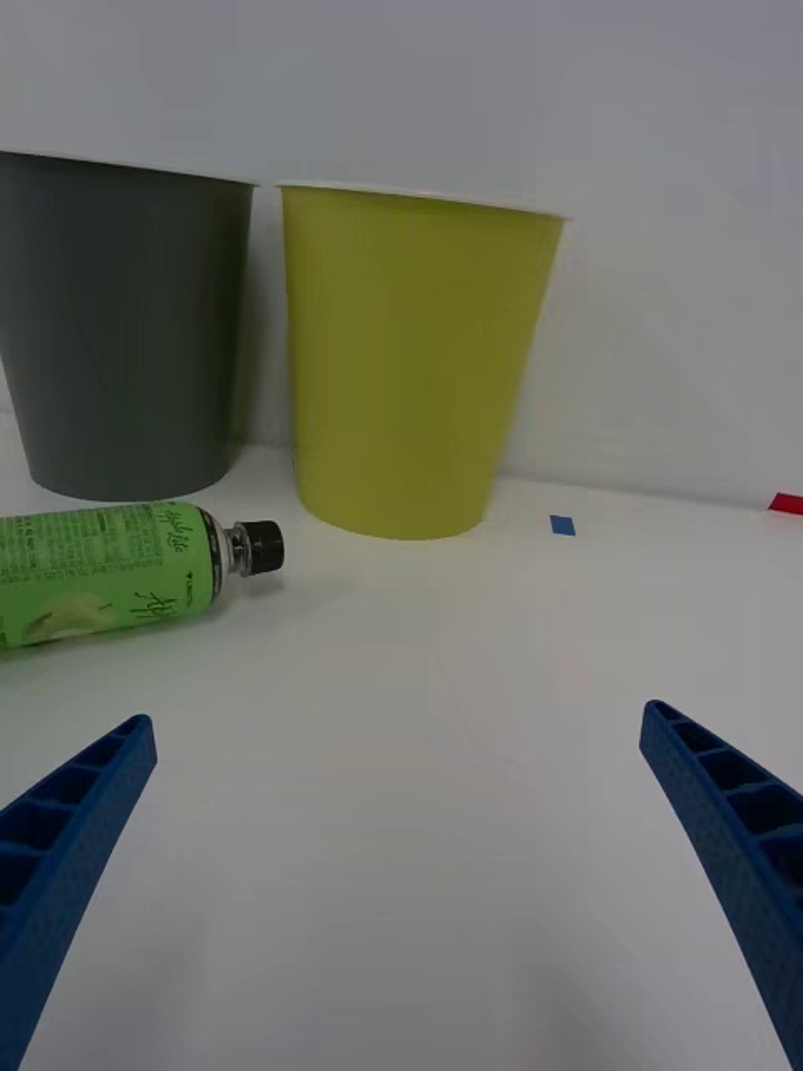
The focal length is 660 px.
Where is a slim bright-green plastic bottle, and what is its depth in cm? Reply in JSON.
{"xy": [117, 573], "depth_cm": 32.0}
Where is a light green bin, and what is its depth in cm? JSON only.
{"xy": [417, 360], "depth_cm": 42.1}
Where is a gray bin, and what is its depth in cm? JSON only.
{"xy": [122, 327], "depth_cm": 43.5}
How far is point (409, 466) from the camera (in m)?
0.46
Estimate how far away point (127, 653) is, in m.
0.34
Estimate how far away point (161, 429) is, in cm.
48.6
